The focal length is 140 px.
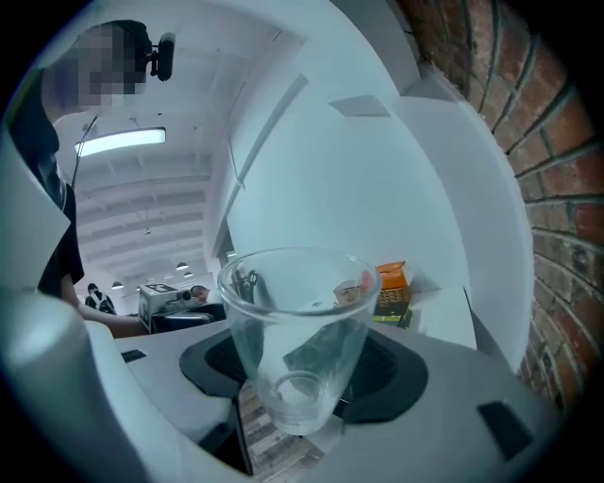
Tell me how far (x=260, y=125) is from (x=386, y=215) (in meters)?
1.167

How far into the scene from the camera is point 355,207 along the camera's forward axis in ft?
2.067

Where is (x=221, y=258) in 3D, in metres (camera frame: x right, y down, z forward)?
(-2.427, 0.475, 3.907)

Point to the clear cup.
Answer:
(298, 329)

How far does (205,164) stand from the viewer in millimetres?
2149

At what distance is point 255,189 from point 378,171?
1.109 meters

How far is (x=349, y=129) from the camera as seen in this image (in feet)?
1.803

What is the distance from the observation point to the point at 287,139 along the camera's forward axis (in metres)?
0.849

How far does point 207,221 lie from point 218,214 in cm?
139.5

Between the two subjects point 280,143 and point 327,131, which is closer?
point 327,131

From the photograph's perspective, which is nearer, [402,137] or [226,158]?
[402,137]

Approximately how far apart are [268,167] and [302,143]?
1.326 feet

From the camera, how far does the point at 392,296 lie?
0.433 metres

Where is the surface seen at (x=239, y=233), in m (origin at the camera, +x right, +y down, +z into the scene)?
(-0.849, -0.129, 1.815)

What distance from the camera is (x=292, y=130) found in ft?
2.638

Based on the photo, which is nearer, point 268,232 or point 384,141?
point 384,141

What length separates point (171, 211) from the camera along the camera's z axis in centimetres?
282.8

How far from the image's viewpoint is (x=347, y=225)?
67.6 centimetres
